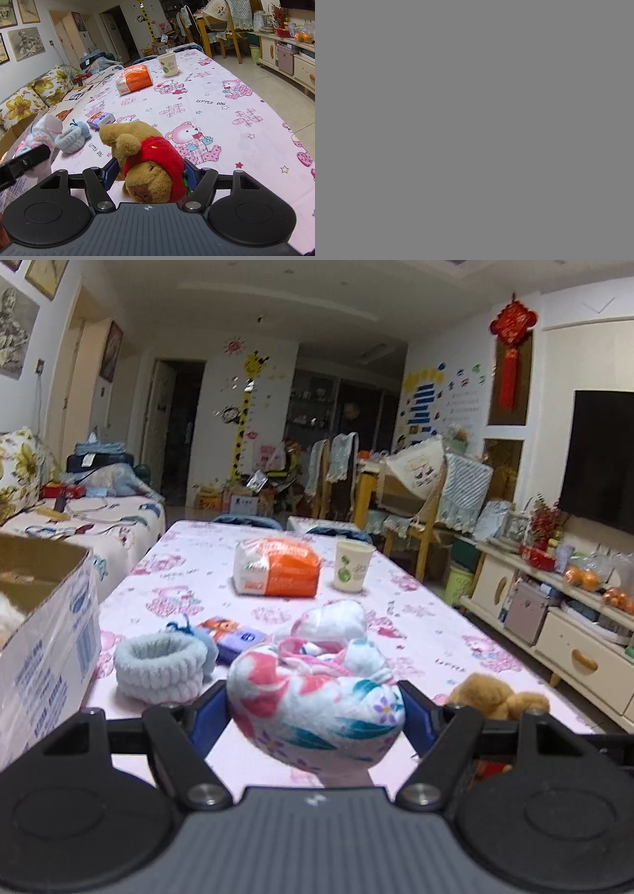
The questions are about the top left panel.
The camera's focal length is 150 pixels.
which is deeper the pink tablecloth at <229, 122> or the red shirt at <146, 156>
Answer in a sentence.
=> Ranking the pink tablecloth at <229, 122> and the red shirt at <146, 156> by depth, the farther comes out as the pink tablecloth.
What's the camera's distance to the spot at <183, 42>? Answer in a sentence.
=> The spot at <183, 42> appears at a camera distance of 325.8 cm.
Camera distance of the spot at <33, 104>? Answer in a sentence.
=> Along the camera's viewing axis, the spot at <33, 104> is 82.5 cm out.
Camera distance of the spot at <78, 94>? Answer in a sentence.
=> Relative to the camera, the spot at <78, 94> sits at a depth of 108.7 cm.
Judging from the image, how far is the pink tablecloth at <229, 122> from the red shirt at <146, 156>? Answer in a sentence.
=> In the real scene, the pink tablecloth at <229, 122> and the red shirt at <146, 156> are separated by 14.9 cm, point to point.
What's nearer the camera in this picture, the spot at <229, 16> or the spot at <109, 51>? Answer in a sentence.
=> Depth-wise, of the spot at <229, 16> and the spot at <109, 51>, the nearer is the spot at <229, 16>.
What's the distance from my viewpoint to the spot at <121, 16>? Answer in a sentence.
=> Measured from the camera, the spot at <121, 16> is 334.6 cm away.
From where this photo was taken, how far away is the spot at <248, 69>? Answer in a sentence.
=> From the lens, the spot at <248, 69> is about 121.2 cm away.
